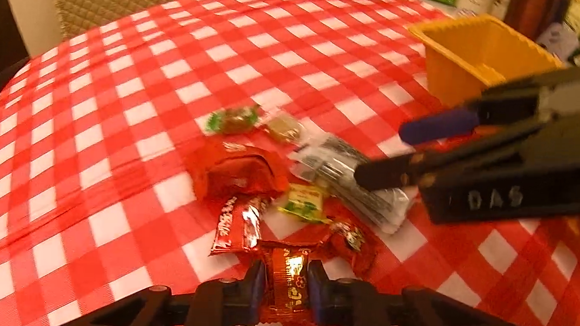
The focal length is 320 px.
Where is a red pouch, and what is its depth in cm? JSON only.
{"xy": [224, 168], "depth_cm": 19.5}
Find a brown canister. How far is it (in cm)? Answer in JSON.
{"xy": [526, 16], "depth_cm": 36.3}
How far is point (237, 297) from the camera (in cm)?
10.2
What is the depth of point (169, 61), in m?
0.321
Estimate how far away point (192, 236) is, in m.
0.195
